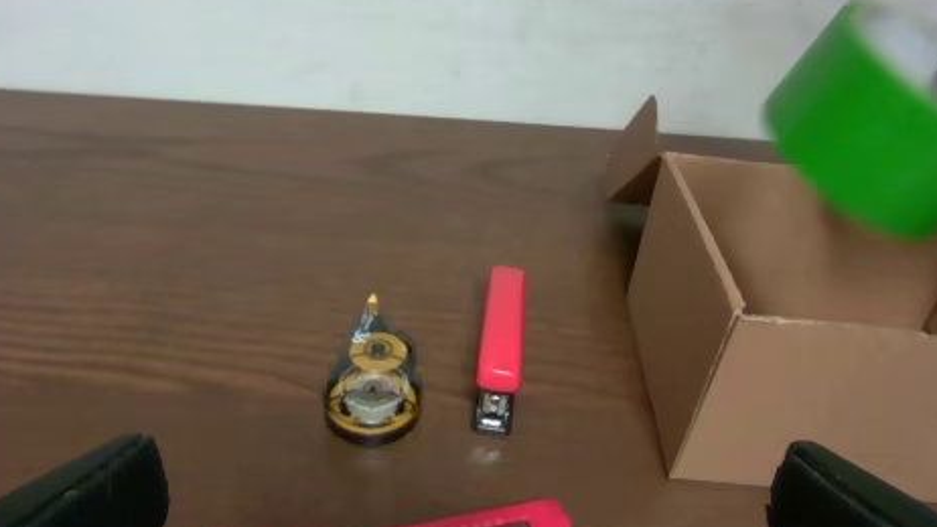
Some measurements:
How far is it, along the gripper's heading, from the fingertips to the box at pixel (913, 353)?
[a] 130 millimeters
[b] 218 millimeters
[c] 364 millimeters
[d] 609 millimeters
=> [a]
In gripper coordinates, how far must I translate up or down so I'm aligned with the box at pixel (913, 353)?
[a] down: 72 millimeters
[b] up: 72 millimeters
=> [a]
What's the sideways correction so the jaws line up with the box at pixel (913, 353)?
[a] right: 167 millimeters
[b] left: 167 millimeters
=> [a]
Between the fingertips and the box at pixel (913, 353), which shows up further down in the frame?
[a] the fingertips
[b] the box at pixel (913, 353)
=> [a]
